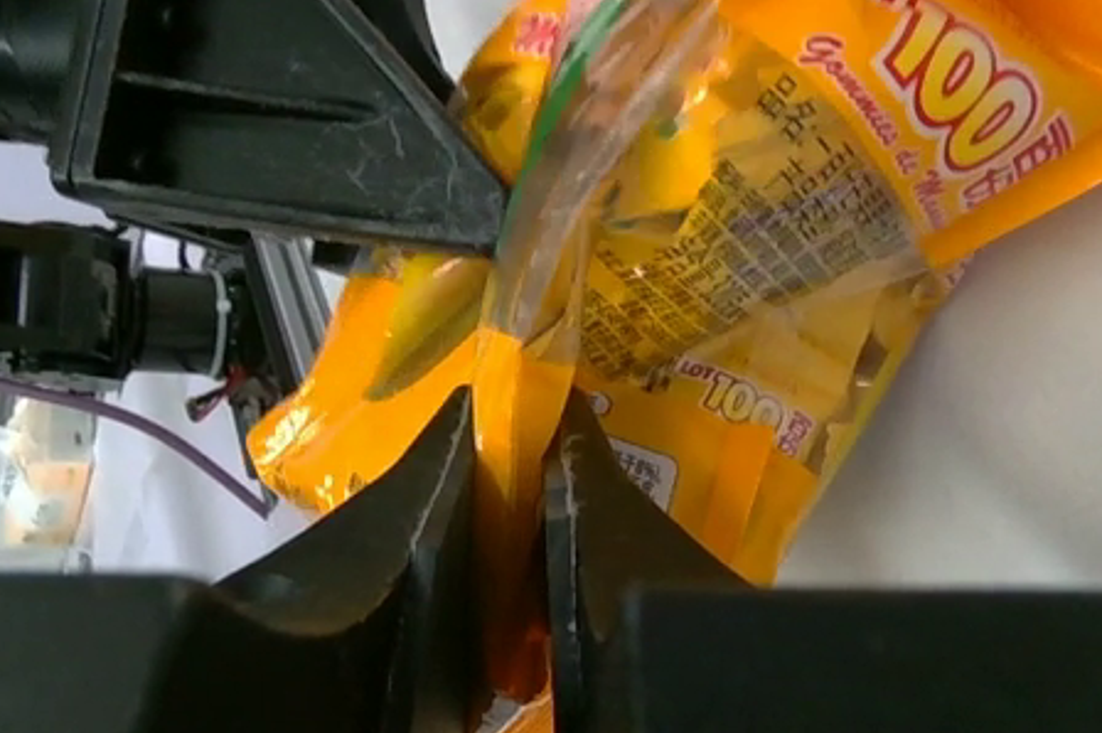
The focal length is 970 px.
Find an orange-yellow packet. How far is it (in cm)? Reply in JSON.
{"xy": [788, 89], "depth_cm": 13.4}
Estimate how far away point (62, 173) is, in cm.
18.3
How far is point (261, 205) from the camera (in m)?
0.185
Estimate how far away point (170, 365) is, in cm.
56.3
